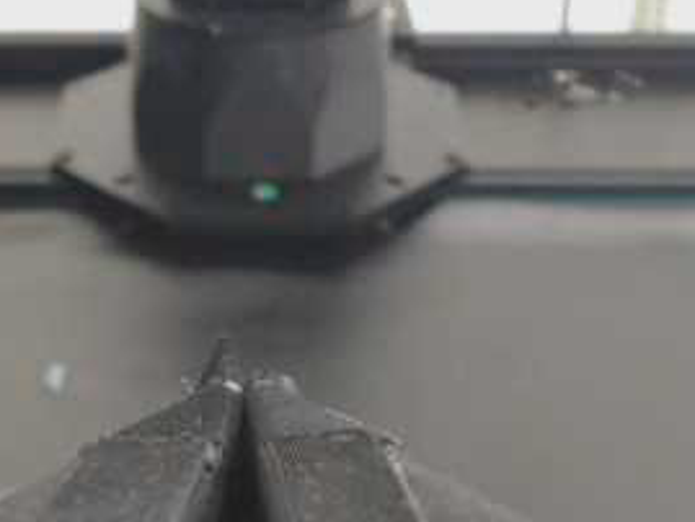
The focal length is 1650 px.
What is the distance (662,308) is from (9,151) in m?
0.35

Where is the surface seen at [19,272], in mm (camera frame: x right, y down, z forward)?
(-151, 5, 750)

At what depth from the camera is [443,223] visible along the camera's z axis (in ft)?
2.66

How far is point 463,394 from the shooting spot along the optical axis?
0.67 meters

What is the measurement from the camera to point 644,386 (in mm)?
679

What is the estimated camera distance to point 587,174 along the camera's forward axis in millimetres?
845

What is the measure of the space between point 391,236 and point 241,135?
3.50 inches

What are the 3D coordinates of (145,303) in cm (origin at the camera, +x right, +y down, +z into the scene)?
(-8.9, 1.9, 72.8)

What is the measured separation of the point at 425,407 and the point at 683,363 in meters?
0.12

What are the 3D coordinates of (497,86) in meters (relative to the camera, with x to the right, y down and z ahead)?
(0.087, -0.102, 0.973)

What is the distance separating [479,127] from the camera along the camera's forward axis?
91.4 centimetres

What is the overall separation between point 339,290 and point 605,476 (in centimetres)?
17.3

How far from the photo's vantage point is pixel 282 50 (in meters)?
0.75

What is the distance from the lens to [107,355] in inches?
27.01

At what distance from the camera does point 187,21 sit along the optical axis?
2.441 feet

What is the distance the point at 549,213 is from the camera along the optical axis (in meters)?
0.83

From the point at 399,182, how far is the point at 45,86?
25.5 cm

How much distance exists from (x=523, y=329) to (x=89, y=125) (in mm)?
268
